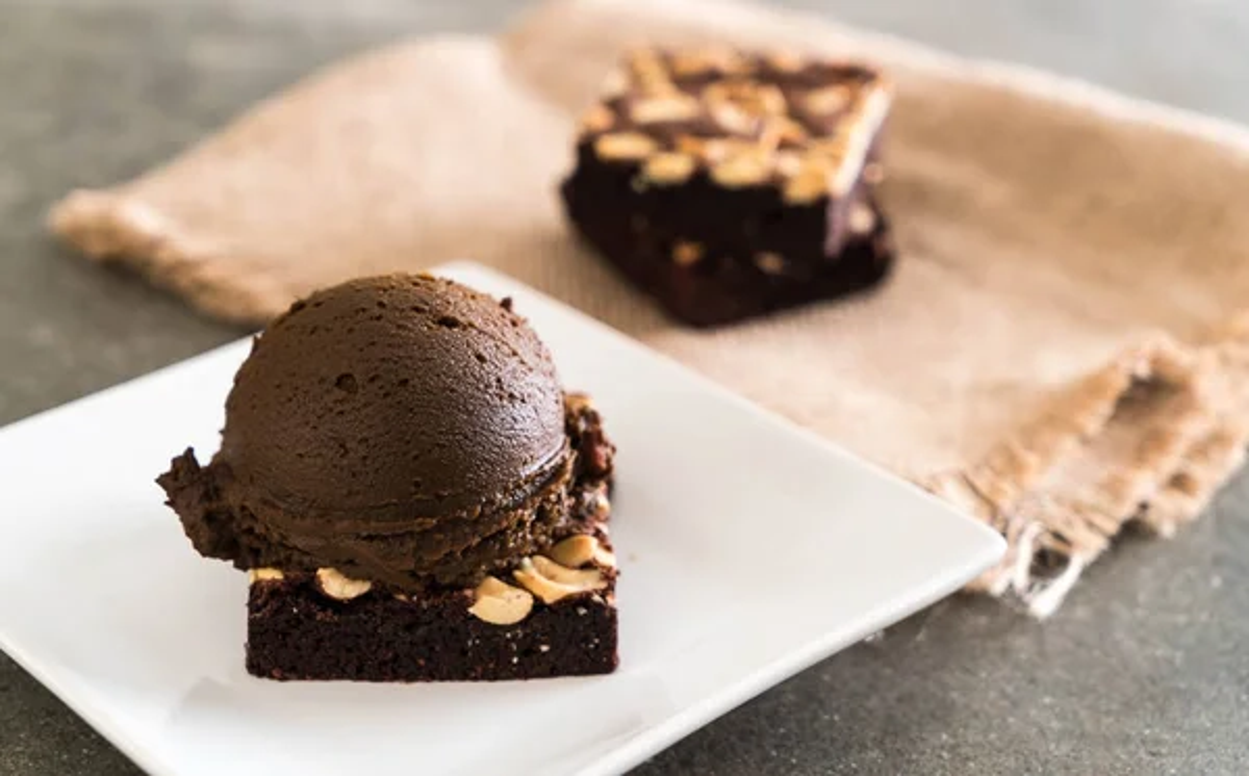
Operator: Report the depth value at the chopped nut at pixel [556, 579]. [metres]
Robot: 0.418 m
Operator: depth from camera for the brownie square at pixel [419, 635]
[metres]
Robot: 0.413 m
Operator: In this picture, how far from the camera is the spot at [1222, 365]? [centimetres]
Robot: 54.4 cm
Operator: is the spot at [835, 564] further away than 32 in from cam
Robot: no
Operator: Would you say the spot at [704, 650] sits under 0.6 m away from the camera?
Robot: yes
